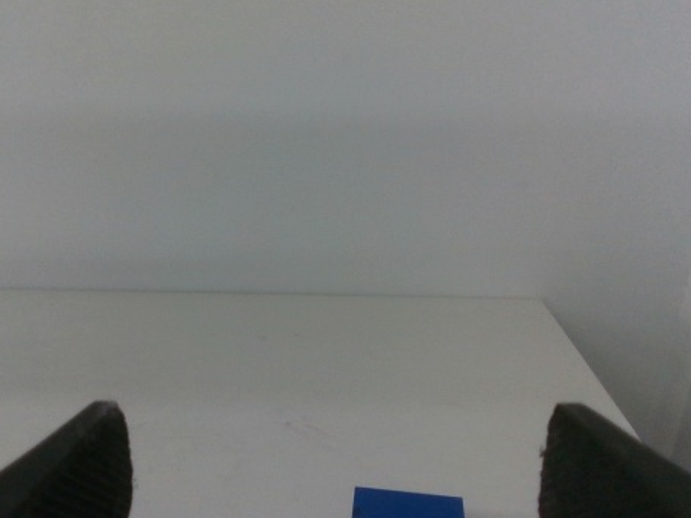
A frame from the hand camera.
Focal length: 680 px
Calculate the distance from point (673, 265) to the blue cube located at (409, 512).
44.8 cm

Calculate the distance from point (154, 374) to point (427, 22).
36.5 cm

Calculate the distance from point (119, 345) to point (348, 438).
22.4 cm

